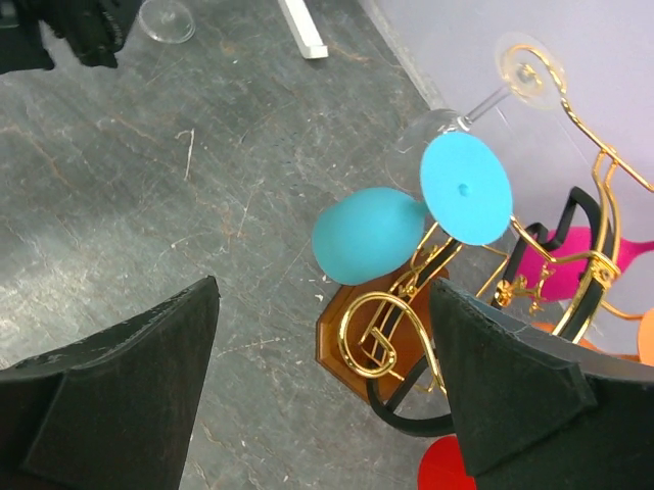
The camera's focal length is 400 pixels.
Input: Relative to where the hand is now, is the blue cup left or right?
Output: Right
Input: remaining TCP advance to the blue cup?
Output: Approximately 0.127 metres
